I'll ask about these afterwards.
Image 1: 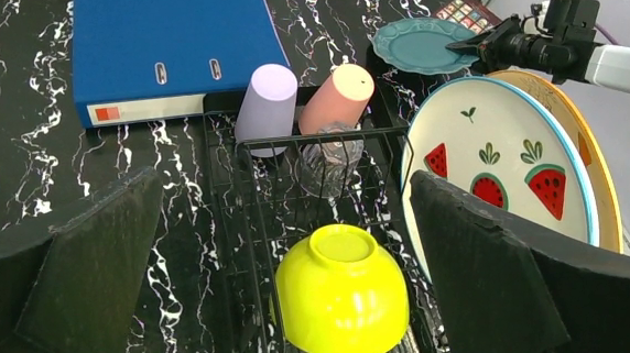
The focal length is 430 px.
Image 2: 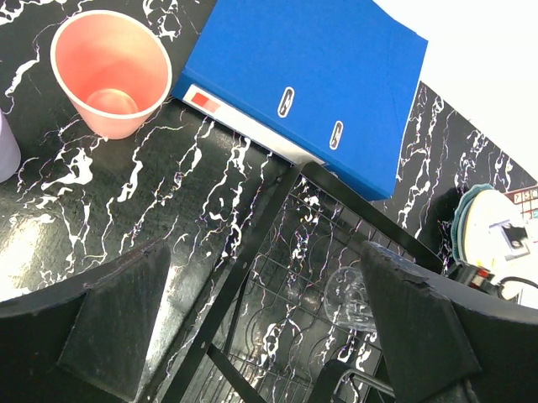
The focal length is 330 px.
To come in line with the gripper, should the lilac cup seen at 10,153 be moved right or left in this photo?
Right
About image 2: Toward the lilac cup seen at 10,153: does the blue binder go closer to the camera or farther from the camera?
Closer
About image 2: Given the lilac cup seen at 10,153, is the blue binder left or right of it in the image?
Right
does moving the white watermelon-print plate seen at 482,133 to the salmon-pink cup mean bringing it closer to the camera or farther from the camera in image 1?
Farther
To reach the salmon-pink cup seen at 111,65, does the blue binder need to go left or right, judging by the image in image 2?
Left
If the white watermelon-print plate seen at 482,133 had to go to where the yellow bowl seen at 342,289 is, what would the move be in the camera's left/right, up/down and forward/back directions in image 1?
118 millimeters left, 108 millimeters down and 47 millimeters back
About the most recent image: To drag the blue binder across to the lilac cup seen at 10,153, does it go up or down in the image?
Down
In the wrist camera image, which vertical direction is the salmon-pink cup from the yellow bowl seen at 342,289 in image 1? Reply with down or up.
Up
